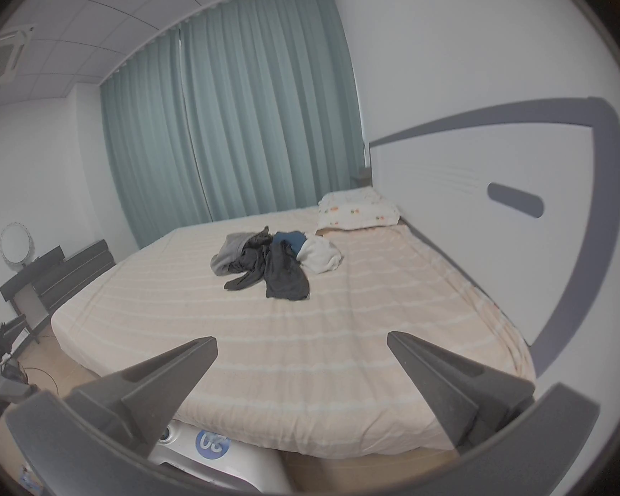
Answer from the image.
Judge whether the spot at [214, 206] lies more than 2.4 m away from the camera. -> No
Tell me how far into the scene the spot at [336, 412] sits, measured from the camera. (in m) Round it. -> 0.24 m
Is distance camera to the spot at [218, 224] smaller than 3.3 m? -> Yes
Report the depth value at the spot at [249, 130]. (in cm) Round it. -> 152 cm
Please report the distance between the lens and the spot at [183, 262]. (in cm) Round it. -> 86 cm
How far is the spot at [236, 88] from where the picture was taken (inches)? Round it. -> 52 in
